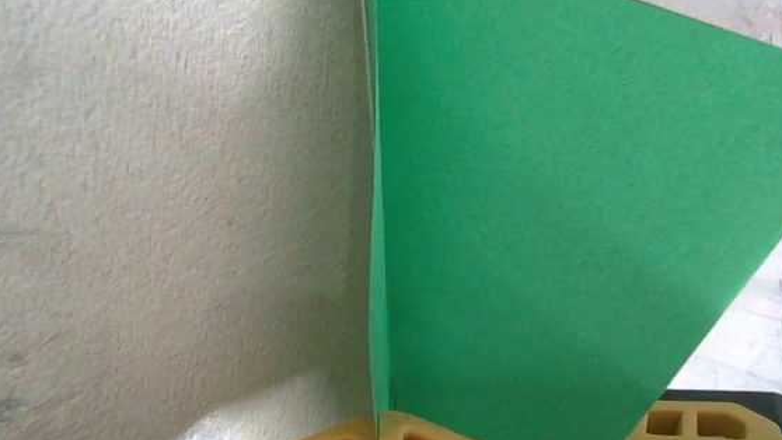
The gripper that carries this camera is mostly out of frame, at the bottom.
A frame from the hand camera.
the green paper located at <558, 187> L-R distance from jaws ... right by 3.3 cm
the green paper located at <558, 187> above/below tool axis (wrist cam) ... up by 3.7 cm
